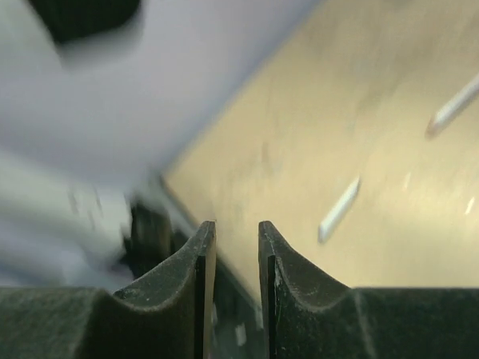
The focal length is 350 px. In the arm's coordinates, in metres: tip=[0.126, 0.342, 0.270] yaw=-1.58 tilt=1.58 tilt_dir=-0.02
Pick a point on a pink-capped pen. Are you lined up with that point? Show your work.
Pink-capped pen: pixel (442, 118)
Going straight down, the gripper lands at: (398, 357)
Error right in the picture ~ 0.126 m
Error up in the picture ~ 0.249 m
Picture right, in the arm's axes = (cos(yaw), sin(yaw)) = (cos(-1.58), sin(-1.58)) = (-0.009, -1.000)
Picture up, in the arm's axes = (-sin(yaw), cos(yaw)) = (1.000, -0.009)
Move = error right * picture right + error up * picture up = 0.126 * (-0.009, -1.000) + 0.249 * (1.000, -0.009) = (0.248, -0.128) m
Goal = tip + move = (0.126, 0.342) + (0.248, -0.128) = (0.374, 0.214) m
Distance to move = sqrt(0.248**2 + (-0.128)**2) = 0.279 m
Lined up (within 0.02 m)? 0.279 >= 0.02, so no
